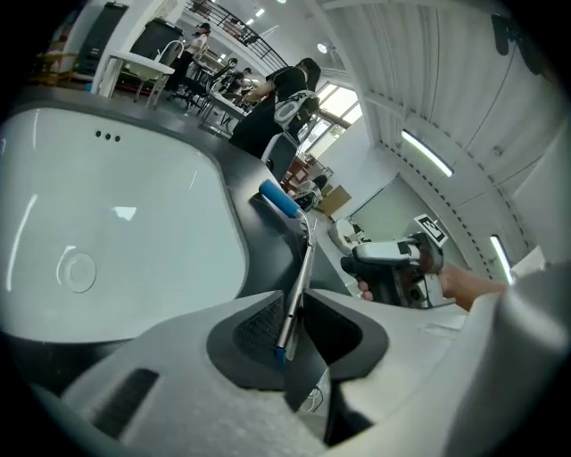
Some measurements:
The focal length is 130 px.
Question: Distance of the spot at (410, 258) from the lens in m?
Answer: approx. 0.14 m

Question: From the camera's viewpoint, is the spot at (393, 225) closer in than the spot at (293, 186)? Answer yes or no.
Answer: no

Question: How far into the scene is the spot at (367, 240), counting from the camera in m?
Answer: approx. 3.48 m

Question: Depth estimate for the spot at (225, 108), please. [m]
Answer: approx. 1.19 m

